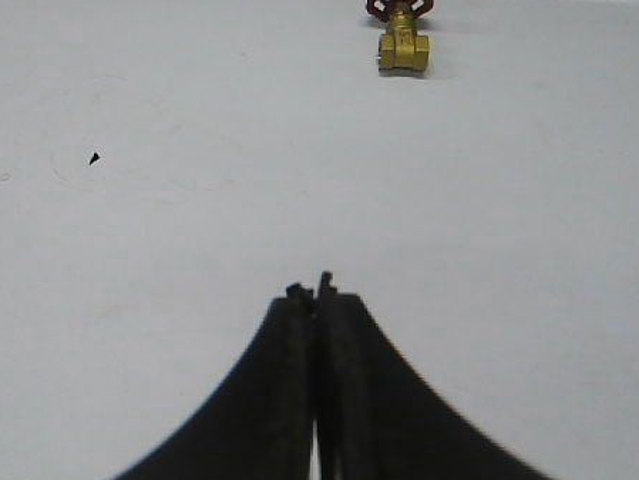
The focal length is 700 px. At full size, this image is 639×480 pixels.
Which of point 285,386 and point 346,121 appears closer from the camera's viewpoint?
point 285,386

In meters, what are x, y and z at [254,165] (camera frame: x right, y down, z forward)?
(-0.041, -0.046, 0.428)

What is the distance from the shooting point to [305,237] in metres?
0.397

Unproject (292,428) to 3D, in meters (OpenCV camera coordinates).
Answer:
(-0.003, 0.021, 0.081)

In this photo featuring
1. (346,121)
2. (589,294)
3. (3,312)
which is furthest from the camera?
(346,121)

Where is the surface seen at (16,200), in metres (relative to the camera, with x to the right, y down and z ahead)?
(-0.173, -0.023, 0.399)

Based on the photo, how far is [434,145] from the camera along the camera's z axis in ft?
1.476

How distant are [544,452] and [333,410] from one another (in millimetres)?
263

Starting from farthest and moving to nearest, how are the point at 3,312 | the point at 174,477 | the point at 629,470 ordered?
the point at 3,312, the point at 629,470, the point at 174,477

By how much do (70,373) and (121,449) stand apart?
46 millimetres

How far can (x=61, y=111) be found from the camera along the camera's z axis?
0.447 metres

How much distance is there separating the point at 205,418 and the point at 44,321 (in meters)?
0.298

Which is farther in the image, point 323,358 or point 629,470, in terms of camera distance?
point 629,470

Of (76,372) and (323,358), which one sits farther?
(76,372)

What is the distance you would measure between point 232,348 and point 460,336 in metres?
0.116

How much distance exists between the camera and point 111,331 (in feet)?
1.156

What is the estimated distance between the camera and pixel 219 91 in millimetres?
469

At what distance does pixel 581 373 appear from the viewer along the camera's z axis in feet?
1.163

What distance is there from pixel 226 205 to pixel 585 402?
0.215 metres

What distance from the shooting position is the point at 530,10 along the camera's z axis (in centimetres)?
55.0

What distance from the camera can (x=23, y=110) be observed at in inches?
17.54

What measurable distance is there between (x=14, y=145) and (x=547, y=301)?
1.066 feet

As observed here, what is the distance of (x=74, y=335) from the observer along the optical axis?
13.75 inches
